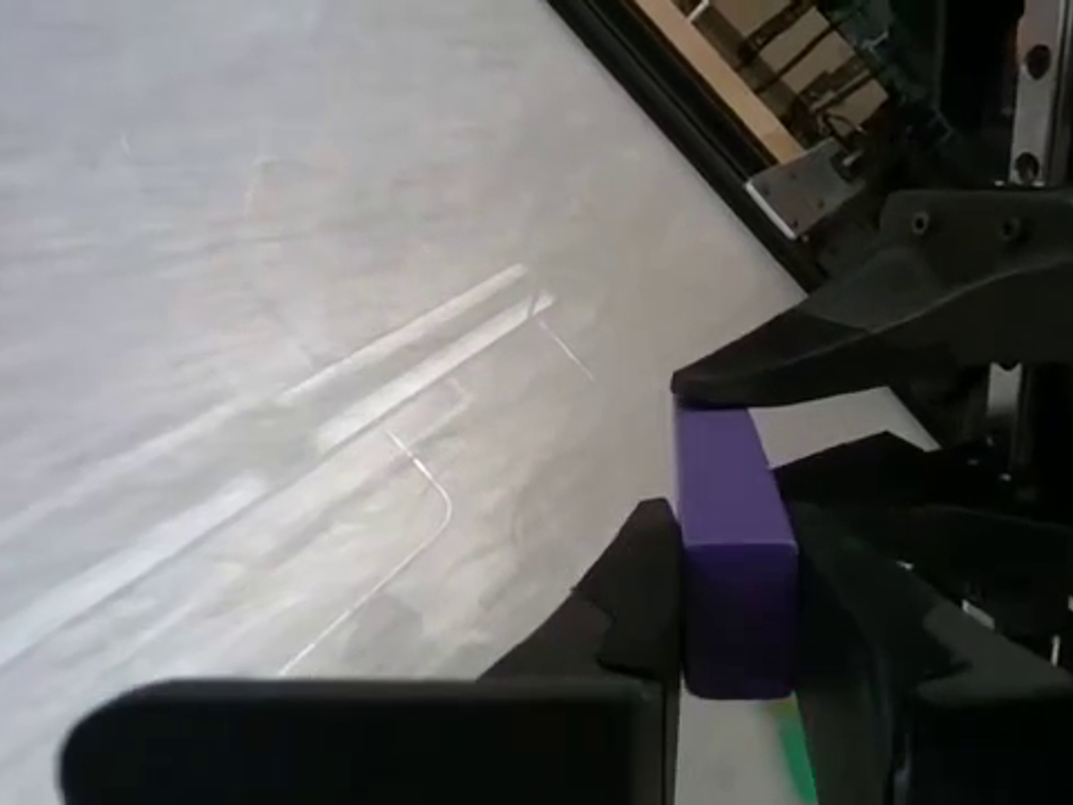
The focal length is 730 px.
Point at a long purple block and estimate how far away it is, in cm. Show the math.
Position in the image: (738, 540)
Edges: (684, 553), (796, 549)
Size in the image = √((796 - 684)² + (553 - 549)²) = 112 px
Physical size ≈ 1.3 cm
Distance = focal length · physical size / size in the image = 730 · 1.3 / 112 = 8.5 cm
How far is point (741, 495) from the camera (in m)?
0.10
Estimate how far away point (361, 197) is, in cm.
31.7
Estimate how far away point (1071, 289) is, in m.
0.14
